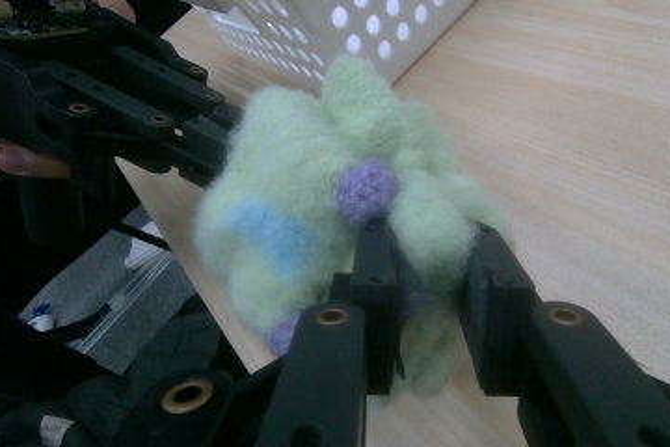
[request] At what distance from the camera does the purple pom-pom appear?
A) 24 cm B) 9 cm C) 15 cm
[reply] B
